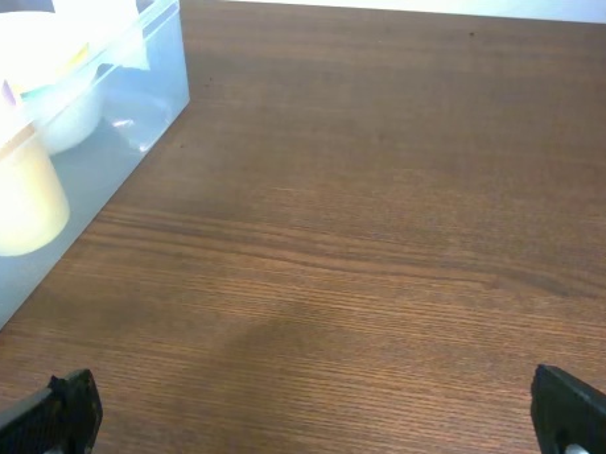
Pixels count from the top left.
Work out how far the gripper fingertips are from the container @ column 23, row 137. 20.9 cm in a straight line.
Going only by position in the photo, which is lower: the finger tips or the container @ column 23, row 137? In the photo, the finger tips appear lower than the container @ column 23, row 137.
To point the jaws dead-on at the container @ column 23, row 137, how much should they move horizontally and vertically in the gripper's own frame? Move 14.6 cm left and 2.6 cm up.
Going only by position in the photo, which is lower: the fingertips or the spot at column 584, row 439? The spot at column 584, row 439 is lower in the photo.
